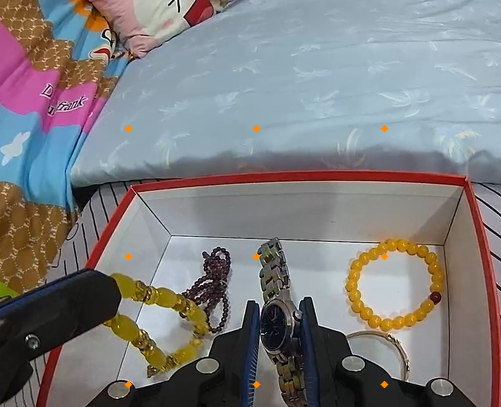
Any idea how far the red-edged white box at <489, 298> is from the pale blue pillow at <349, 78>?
Approx. 26.2 cm
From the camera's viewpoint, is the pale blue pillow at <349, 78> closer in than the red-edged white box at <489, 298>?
No
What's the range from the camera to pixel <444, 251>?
Approx. 16.1 cm
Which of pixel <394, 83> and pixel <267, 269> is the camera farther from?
Pixel <394, 83>
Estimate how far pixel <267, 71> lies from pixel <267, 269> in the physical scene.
Approx. 28.9 cm
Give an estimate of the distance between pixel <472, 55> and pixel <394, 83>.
Approx. 17.0 cm
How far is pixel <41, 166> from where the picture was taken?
Approx. 36.5 cm
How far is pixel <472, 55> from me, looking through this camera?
Approx. 27.0 cm
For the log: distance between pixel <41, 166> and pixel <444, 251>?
Approx. 50.8 cm
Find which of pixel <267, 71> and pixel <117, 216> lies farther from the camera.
Pixel <267, 71>
